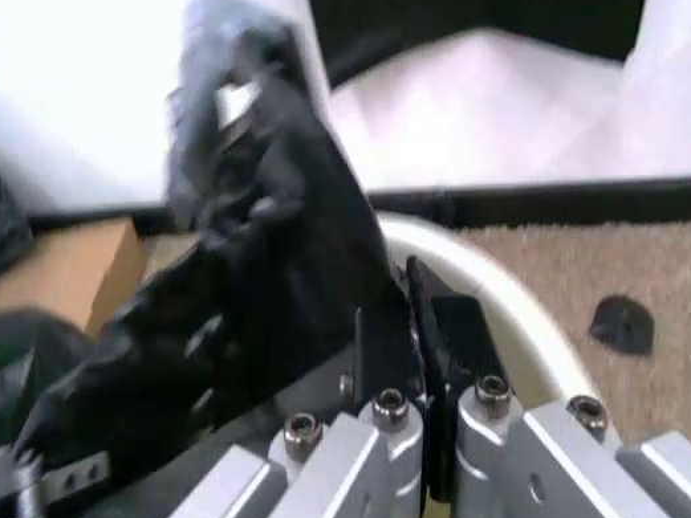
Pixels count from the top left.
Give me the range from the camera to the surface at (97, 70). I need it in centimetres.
57.4 centimetres or so.

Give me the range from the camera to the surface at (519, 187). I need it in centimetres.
53.7 centimetres or so.

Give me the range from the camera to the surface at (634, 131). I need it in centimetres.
46.0 centimetres or so.

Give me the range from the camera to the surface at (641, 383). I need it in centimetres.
41.9 centimetres or so.

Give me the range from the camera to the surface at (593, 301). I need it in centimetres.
48.1 centimetres or so.

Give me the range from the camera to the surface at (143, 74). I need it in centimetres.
56.3 centimetres or so.

